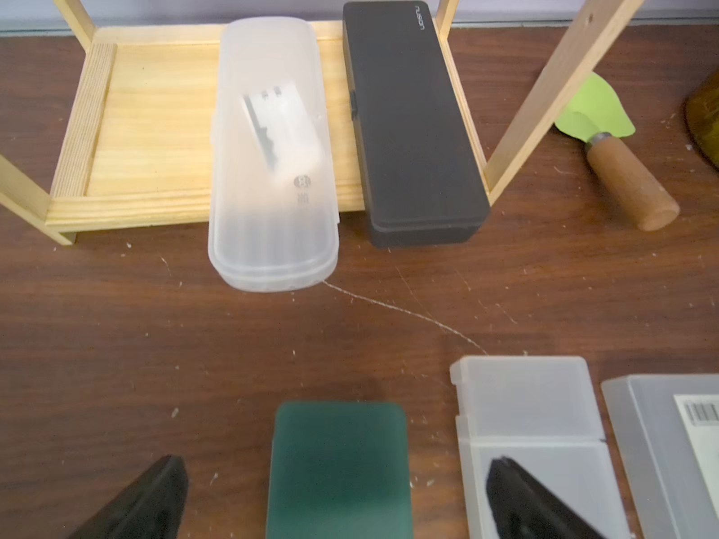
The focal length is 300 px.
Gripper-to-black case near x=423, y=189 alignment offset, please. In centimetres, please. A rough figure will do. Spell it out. Five centimetres to the right; six centimetres up
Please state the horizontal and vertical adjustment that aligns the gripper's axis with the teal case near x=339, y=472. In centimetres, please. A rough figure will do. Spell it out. Zero centimetres to the right; five centimetres down
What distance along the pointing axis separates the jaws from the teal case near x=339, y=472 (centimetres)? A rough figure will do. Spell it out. Three centimetres
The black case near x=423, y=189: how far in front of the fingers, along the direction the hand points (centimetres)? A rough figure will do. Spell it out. Twelve centimetres
